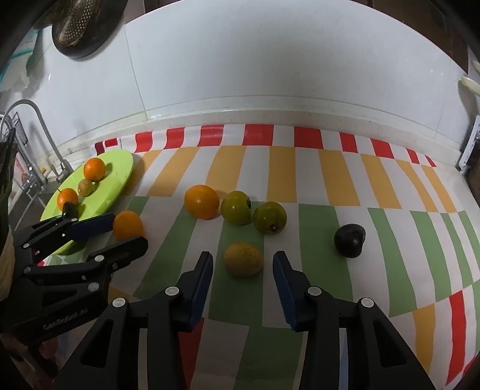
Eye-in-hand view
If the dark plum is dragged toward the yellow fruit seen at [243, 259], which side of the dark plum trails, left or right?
Right.
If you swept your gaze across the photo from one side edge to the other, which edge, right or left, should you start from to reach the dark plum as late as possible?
Left.
